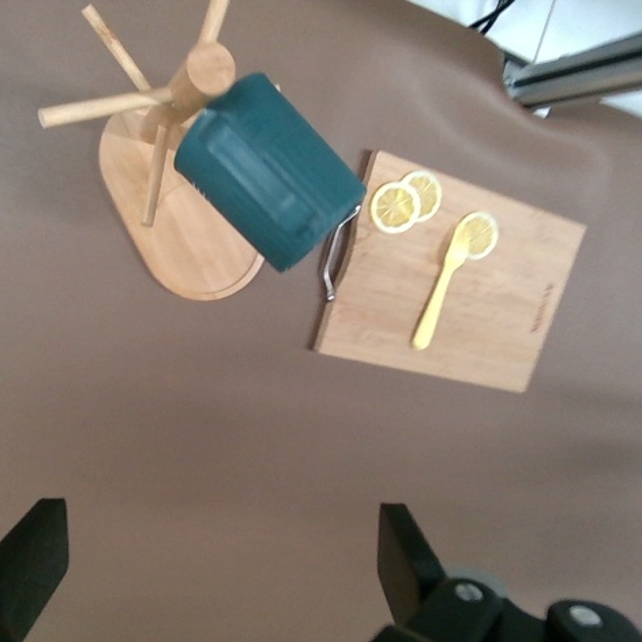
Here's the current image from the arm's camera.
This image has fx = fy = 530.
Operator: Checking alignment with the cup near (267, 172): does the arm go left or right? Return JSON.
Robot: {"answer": "right"}
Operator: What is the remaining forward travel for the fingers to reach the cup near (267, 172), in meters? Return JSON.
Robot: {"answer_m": 0.097}
